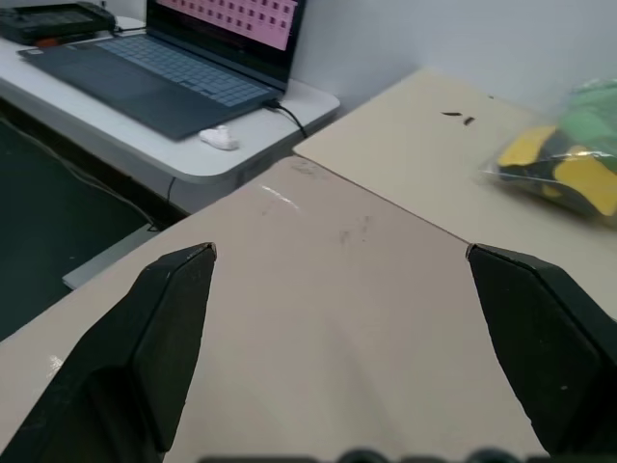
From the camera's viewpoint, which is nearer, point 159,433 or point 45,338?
point 159,433

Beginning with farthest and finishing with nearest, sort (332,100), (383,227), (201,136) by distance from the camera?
1. (332,100)
2. (201,136)
3. (383,227)

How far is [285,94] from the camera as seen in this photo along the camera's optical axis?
0.607 meters

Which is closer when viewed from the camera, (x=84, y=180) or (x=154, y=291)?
(x=154, y=291)

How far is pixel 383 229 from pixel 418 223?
0.033 m

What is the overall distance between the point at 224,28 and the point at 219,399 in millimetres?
617

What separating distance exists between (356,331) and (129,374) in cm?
16.0

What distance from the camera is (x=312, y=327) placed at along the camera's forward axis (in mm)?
202

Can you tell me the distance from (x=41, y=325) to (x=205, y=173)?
0.830 feet

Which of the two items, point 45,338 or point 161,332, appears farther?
point 45,338

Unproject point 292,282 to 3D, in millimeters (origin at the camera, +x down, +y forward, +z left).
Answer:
(29, 223, 9)

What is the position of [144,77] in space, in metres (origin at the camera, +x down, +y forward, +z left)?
(-0.219, 0.538, 0.233)

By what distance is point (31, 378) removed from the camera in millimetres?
156

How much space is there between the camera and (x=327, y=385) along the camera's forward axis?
0.179 metres

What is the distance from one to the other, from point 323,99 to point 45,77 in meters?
0.399

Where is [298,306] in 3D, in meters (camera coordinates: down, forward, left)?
(0.041, 0.210, 0.005)

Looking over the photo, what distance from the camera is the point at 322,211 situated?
279mm

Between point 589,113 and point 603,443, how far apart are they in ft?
1.234

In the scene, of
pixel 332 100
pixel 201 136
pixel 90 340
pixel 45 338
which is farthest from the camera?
pixel 332 100

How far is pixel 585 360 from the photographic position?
6.1 centimetres

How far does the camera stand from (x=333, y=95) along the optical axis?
2.180 feet

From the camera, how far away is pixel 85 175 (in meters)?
1.141

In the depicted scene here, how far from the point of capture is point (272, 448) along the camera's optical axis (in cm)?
15.3
